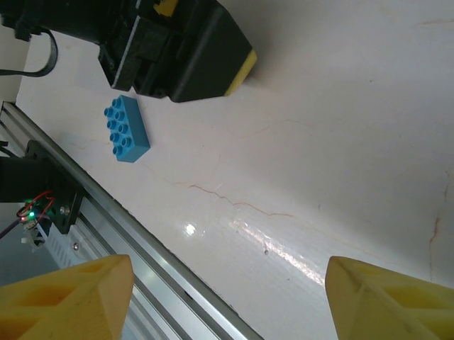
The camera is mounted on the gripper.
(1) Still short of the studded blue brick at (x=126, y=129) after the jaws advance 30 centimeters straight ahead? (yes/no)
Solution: No.
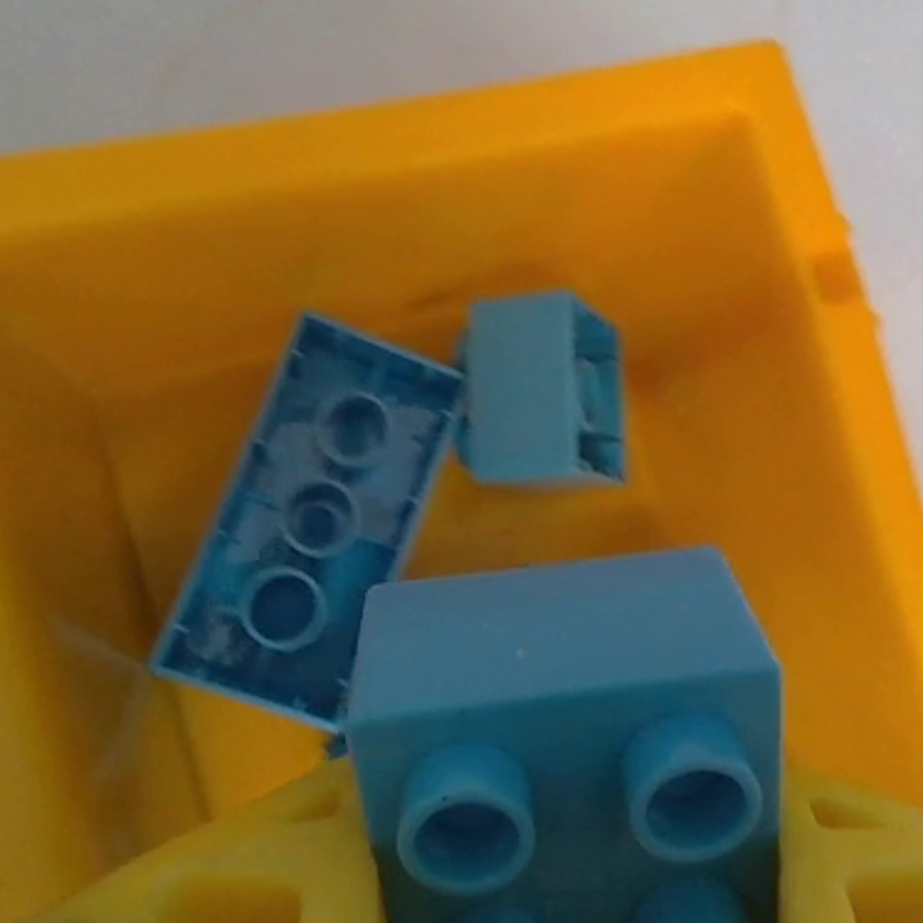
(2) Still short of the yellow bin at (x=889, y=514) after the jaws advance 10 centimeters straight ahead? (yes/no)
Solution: No.
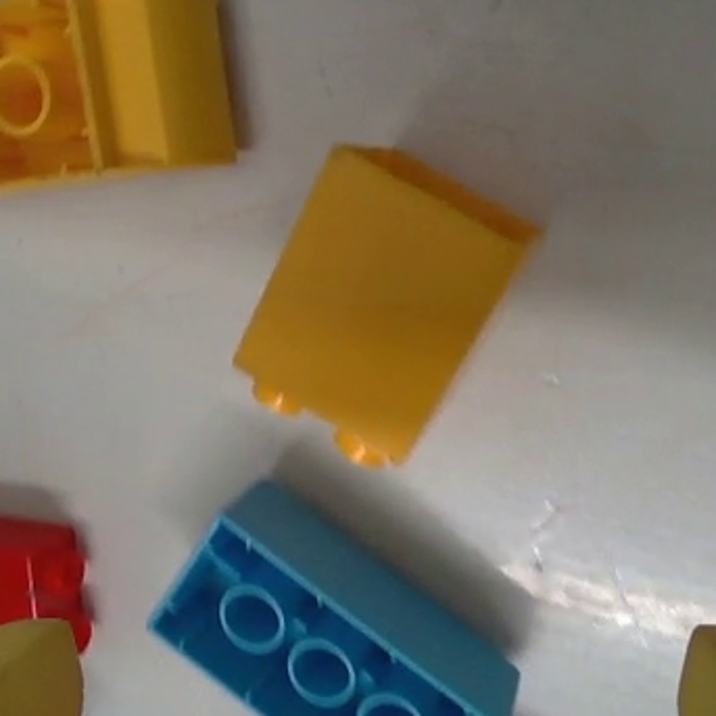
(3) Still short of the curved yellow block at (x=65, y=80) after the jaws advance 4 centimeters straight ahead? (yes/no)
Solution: Yes.
